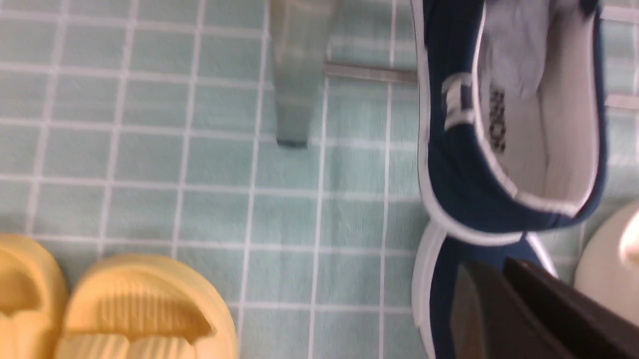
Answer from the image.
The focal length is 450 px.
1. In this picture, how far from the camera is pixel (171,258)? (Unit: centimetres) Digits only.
28
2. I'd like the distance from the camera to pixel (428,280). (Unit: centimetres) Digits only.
29
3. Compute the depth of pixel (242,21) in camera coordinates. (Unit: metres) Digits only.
0.33
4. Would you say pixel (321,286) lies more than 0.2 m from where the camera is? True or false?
True.
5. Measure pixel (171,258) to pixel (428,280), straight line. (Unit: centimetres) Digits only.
16
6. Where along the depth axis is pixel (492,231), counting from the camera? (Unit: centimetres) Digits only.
19
